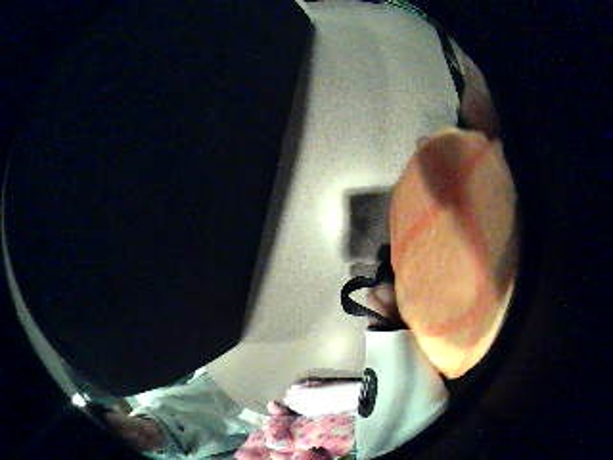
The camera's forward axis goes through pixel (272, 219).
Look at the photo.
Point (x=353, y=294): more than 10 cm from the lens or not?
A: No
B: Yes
A
